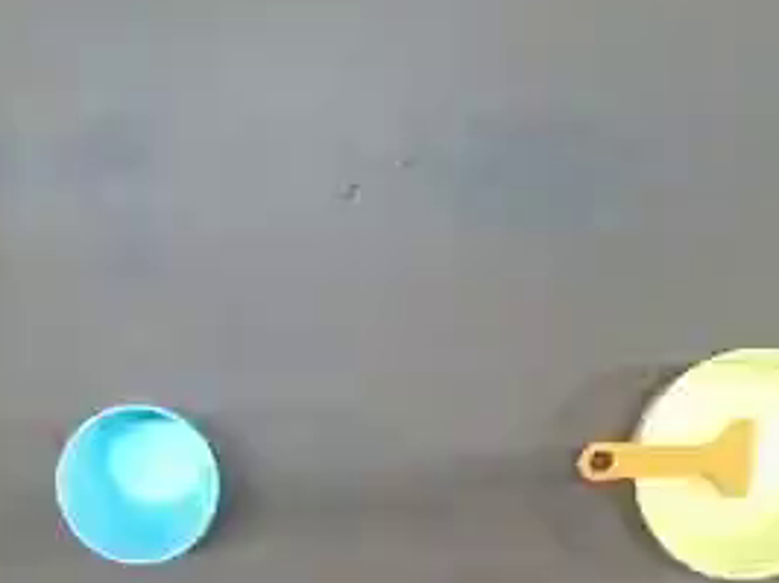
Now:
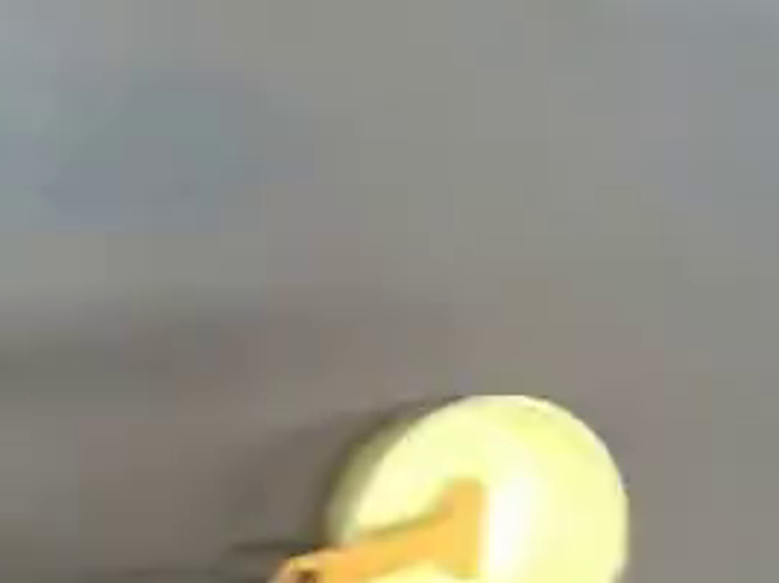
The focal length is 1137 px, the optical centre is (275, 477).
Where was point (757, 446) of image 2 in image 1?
out of view
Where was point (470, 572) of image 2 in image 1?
[742, 490]
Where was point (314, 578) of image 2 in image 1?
[609, 459]
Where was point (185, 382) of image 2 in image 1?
[536, 325]
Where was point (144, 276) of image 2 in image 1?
[514, 250]
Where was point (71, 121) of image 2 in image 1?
[475, 145]
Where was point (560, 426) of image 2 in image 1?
out of view
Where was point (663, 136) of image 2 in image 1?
out of view
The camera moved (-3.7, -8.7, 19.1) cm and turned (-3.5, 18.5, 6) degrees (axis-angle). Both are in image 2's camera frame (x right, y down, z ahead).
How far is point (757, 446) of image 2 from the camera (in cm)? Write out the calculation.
Match in image 1: out of view, so can't triangulate
Depth by eye ≈ 51.8 cm
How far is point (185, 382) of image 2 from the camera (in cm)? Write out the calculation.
Match in image 1: (536, 325)
Lens distortion: small
With the camera's turn undone = (536, 325) rotated by (3.5, -18.5, -6) degrees = (145, 250)
Shift in y = 250 − 382 = -132 px
Pixels from centre = 250 − 477 = -227 px
Depth = (focal length × move down − pixels from centre × move ahead) ÷ shift = (1137 × (-8.7) − (-227) × 19.1) ÷ (-132) = (-9891.9 − (-4335.7)) ÷ (-132) = -5556.2 ÷ (-132) = 42.1 cm
